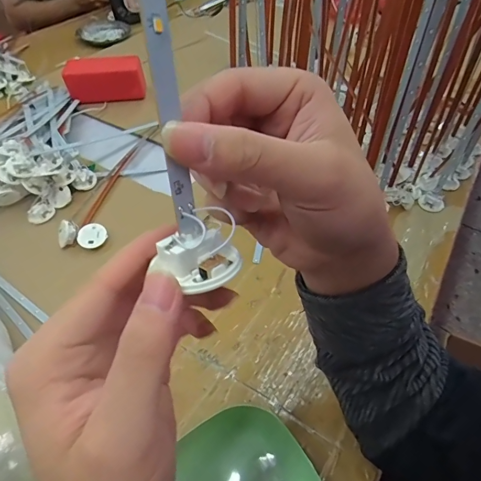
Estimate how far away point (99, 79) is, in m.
0.699
